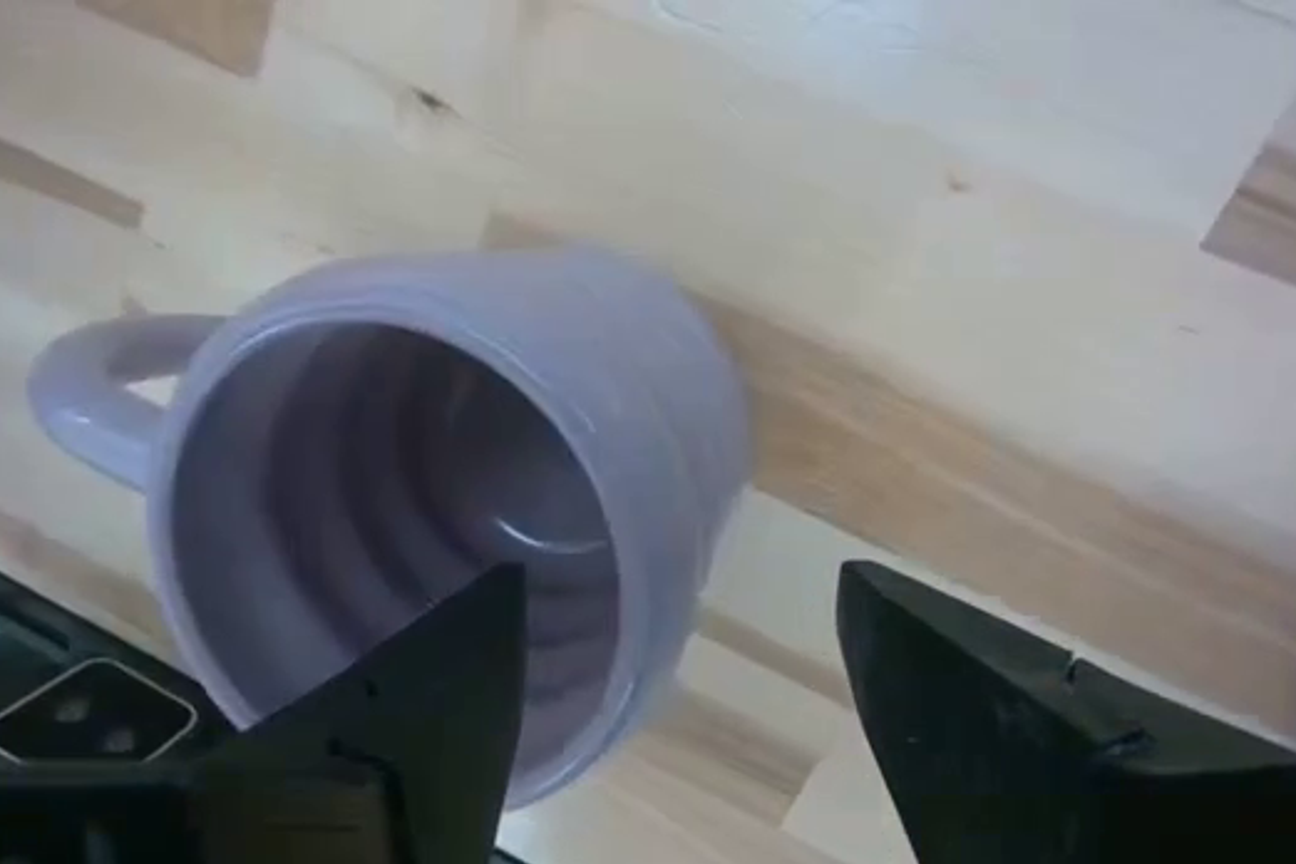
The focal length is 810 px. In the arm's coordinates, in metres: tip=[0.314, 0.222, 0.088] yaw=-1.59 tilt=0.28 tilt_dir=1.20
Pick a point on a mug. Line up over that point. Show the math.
Mug: pixel (450, 413)
Going straight down, the gripper lands at: (684, 587)
Offset right in the picture ≈ -0.071 m
Offset up in the picture ≈ 0.004 m
Picture right, in the arm's axes = (cos(yaw), sin(yaw)) = (cos(-1.59), sin(-1.59)) = (-0.019, -1.000)
Picture up, in the arm's axes = (-sin(yaw), cos(yaw)) = (1.000, -0.019)
Move = offset right · picture right + offset up · picture up = -0.071 · (-0.019, -1.000) + 0.004 · (1.000, -0.019) = (0.005, 0.071) m
Target = tip + move = (0.314, 0.222) + (0.005, 0.071) = (0.319, 0.293) m
Distance to move = √(0.005² + 0.071²) = 0.071 m
Lined up before the move (within 0.02 m)? 0.071 ≥ 0.02, so no
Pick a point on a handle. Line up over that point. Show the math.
Handle: pixel (98, 420)
Going straight down, the gripper lands at: (684, 587)
Offset right in the picture ≈ -0.098 m
Offset up in the picture ≈ 0.016 m
Picture right, in the arm's axes = (cos(yaw), sin(yaw)) = (cos(-1.59), sin(-1.59)) = (-0.019, -1.000)
Picture up, in the arm's axes = (-sin(yaw), cos(yaw)) = (1.000, -0.019)
Move = offset right · picture right + offset up · picture up = -0.098 · (-0.019, -1.000) + 0.016 · (1.000, -0.019) = (0.018, 0.098) m
Target = tip + move = (0.314, 0.222) + (0.018, 0.098) = (0.332, 0.320) m
Distance to move = √(0.018² + 0.098²) = 0.100 m
Lined up before the move (within 0.02 m)? 0.100 ≥ 0.02, so no
